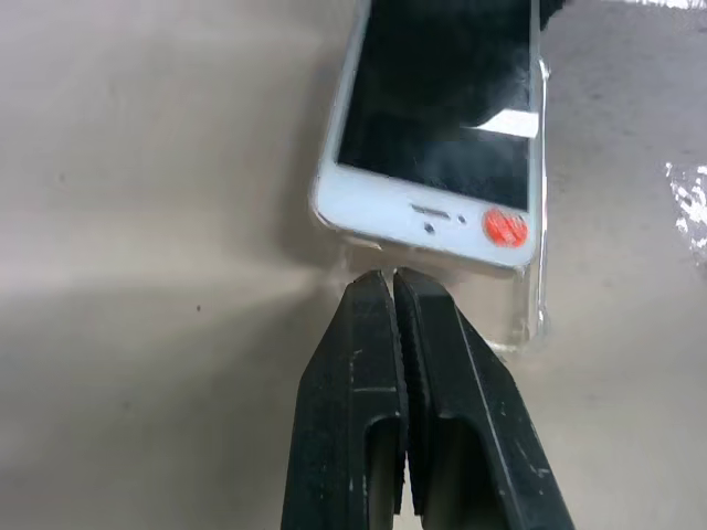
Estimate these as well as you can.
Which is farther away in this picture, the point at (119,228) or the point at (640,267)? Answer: the point at (640,267)
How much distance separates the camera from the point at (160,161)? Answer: 126 millimeters
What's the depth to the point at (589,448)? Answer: 110 millimeters
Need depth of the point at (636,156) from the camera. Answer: 161 millimeters
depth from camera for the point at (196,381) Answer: 102 millimeters
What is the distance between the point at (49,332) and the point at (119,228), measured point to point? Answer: 31 millimeters
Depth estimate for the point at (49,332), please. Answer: 102 millimeters
